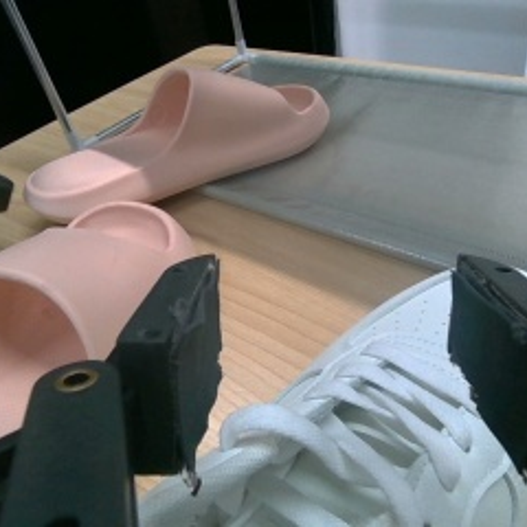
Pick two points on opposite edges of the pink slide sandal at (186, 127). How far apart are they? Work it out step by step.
True size ≈ 24.2 cm
Endpoints: (28, 179), (308, 88)
Size in pixels = √((308 − 28)² + (179 − 88)²) = 294 px
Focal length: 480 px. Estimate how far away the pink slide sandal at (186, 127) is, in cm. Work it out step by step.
Distance = focal length × true size / size in pixels = 480 × 24.2 / 294 = 39.5 cm
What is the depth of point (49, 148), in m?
0.504
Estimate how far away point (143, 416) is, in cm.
7.1
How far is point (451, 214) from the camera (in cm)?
32.6
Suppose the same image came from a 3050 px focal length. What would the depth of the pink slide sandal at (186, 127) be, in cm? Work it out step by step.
Distance = focal length × true size / size in pixels = 3050 × 24.2 / 294 = 251.1 cm
